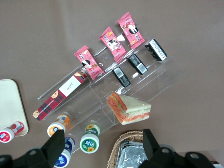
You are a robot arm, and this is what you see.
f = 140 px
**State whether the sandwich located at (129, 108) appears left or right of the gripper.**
right

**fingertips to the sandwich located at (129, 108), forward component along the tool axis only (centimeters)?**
18.8 cm

